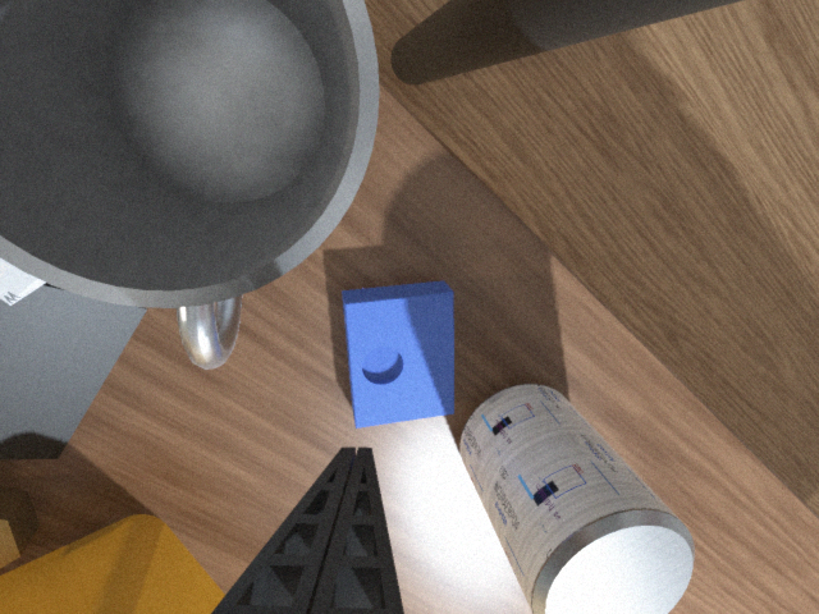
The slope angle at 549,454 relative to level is 90°.
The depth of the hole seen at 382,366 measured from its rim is 0.004m.
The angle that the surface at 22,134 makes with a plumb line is 1°.
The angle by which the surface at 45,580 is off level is 90°.
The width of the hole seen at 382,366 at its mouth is 0.021m.
